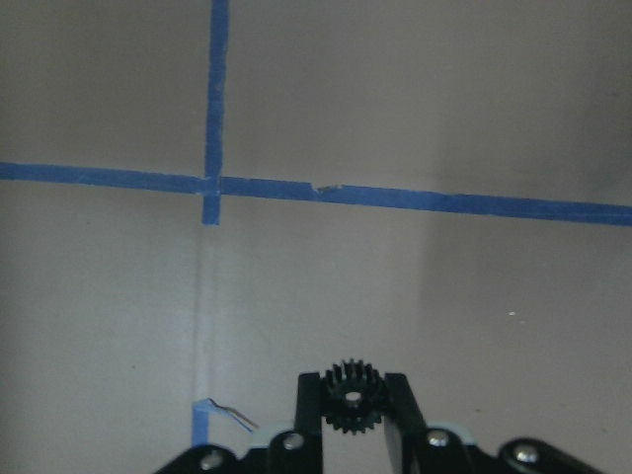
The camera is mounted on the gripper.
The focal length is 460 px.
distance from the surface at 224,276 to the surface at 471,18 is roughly 18.6 cm
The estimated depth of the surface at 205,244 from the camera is 25.8 cm.
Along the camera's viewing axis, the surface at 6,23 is 25.9 cm out.
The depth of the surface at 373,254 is 24.6 cm.
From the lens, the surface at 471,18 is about 22.8 cm away.
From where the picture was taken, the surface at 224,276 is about 25.8 cm away.
